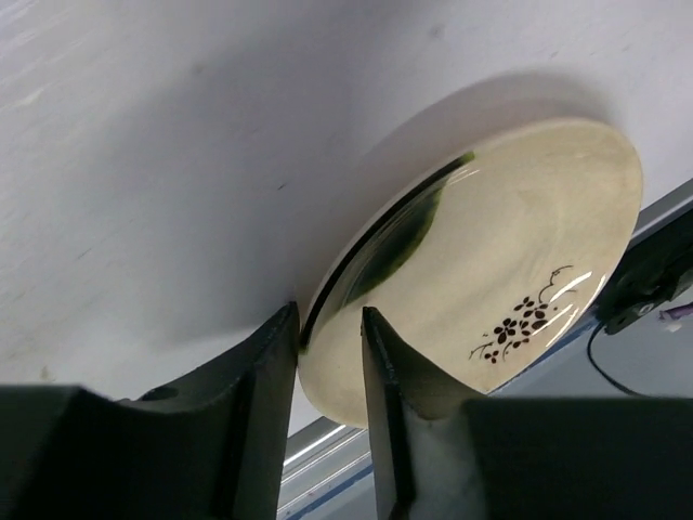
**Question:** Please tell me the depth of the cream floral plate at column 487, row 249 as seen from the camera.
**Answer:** It's 17.1 cm away.

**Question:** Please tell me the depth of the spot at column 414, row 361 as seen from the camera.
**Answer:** It's 9.4 cm away.

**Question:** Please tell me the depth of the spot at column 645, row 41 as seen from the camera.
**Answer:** It's 14.0 cm away.

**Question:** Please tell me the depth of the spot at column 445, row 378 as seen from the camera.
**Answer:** It's 8.4 cm away.

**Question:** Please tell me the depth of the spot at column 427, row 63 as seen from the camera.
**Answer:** It's 11.3 cm away.

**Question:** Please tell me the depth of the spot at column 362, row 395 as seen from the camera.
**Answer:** It's 18.4 cm away.

